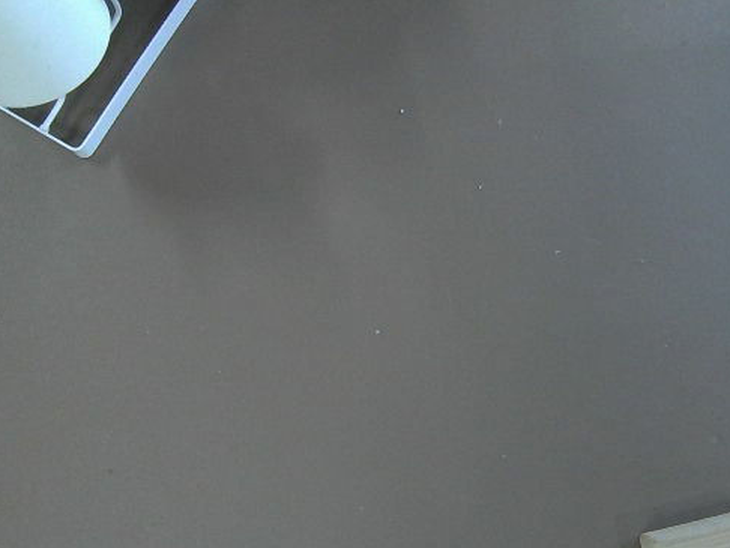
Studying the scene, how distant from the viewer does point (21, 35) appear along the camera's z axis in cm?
30.8

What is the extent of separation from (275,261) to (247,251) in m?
0.02

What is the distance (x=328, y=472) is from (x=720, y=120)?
1.036 feet

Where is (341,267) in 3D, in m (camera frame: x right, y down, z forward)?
(-0.013, -0.003, 0.407)

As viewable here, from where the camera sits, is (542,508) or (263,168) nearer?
(542,508)

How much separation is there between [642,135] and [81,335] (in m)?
0.35

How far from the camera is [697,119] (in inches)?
16.57

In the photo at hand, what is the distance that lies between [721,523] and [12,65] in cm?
42.2

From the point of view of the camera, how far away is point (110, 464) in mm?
390

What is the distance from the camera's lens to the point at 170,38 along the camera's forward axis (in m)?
0.43

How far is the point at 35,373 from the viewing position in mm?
398

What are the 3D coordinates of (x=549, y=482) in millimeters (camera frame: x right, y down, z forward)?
(105, 119, 388)

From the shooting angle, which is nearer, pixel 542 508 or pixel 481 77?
pixel 542 508

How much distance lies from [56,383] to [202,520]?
11.2 cm

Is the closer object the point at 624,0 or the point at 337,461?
the point at 337,461

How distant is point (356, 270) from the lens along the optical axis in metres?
0.41

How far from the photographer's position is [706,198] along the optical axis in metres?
0.41

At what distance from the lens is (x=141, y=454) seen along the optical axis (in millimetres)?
391

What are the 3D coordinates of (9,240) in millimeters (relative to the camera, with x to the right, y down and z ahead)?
(-202, -19, 409)

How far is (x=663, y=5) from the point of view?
0.43 meters

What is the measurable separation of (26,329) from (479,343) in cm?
25.6
